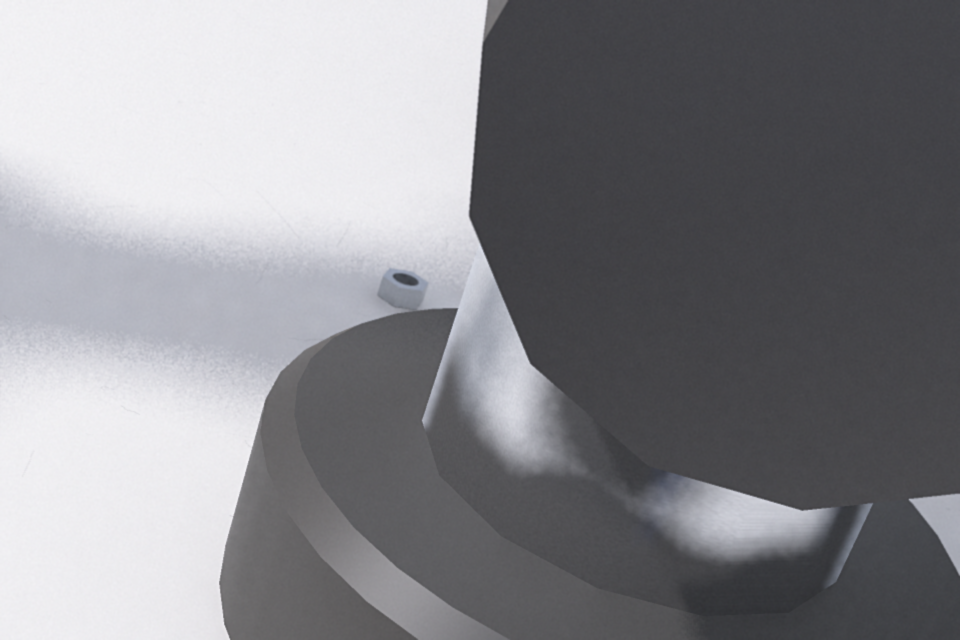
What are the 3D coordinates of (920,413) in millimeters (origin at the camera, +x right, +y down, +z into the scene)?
(51, 11, 183)

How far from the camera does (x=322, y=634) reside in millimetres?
207

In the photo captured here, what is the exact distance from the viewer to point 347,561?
0.204m

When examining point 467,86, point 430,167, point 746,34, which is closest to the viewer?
point 746,34

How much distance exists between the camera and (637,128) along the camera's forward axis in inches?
6.67

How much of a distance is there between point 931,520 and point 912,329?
173mm

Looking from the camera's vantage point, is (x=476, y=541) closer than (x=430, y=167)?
Yes

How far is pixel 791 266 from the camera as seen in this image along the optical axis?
0.176 meters

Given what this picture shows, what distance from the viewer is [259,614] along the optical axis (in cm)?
21.9

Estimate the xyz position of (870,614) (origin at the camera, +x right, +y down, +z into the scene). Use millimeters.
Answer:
(56, 42, 225)

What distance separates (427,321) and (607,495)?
2.81 inches

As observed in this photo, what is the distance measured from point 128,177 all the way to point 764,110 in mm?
236

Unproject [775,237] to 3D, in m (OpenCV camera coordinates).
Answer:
(0.032, -0.009, 0.174)

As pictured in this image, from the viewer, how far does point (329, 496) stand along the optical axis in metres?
0.211

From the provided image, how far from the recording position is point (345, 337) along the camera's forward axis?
0.254 meters

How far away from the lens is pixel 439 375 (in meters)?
0.233

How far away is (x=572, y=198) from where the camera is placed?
173 mm

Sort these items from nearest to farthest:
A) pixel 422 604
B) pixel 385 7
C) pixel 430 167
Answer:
pixel 422 604 → pixel 430 167 → pixel 385 7

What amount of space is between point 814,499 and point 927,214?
1.46 inches

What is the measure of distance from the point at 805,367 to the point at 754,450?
0.012 metres

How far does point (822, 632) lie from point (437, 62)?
0.352 m

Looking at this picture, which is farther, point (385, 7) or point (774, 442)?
point (385, 7)

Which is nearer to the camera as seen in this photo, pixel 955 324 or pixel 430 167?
pixel 955 324
